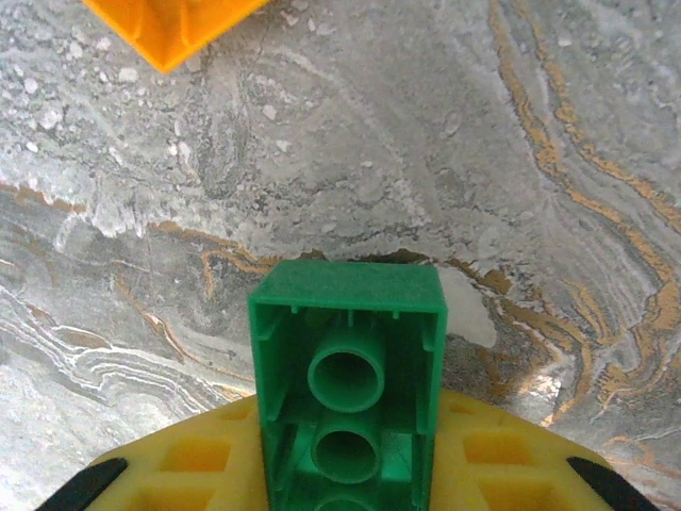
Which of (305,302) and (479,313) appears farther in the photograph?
(479,313)

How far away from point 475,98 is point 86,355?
0.114 meters

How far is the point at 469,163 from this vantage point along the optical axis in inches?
3.09

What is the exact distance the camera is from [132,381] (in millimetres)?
111

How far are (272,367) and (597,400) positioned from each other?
69 mm

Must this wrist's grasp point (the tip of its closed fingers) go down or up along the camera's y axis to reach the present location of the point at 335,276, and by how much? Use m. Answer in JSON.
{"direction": "up", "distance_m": 0.032}

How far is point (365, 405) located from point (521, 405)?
0.042 meters

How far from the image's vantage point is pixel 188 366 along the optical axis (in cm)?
10.6

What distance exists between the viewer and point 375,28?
2.94 inches

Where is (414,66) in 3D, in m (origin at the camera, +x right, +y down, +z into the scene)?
(0.013, -0.034, 0.075)

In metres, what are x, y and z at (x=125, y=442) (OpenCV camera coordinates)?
(-0.062, 0.054, 0.118)

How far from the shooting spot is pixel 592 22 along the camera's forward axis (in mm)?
68

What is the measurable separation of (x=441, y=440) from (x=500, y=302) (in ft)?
0.101

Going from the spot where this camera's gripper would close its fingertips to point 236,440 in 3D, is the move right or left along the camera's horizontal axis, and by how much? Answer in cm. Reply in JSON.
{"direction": "left", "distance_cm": 1.9}

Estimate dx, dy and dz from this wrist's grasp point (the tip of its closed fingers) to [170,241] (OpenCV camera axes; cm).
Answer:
(-4.1, -3.9, 0.2)

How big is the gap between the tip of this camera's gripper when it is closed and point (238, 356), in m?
0.030

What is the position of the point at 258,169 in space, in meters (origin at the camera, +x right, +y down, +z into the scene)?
(-0.018, -0.018, 0.087)

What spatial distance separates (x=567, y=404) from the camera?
0.089m

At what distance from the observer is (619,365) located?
8.4 cm

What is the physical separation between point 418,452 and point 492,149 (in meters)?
0.054

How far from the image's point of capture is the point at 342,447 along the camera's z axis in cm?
8.2

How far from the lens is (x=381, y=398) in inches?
3.33

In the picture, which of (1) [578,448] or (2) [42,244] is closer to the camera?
(1) [578,448]

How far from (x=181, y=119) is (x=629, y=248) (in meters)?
0.092
